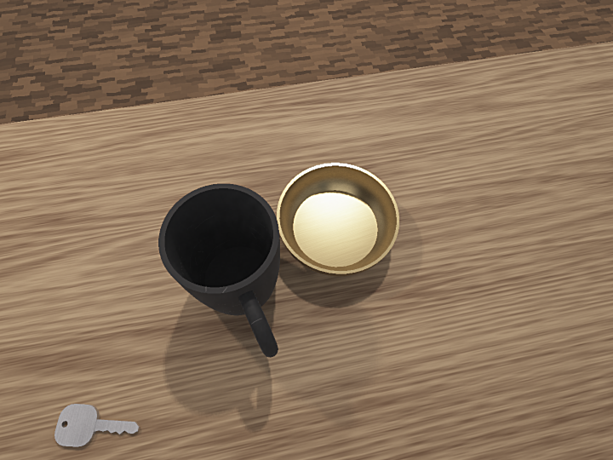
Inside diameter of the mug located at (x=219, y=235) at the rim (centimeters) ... 6.3
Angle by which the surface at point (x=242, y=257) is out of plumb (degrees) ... 90
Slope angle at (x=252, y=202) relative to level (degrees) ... 89
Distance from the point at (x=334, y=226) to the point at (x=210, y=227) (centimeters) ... 10.1
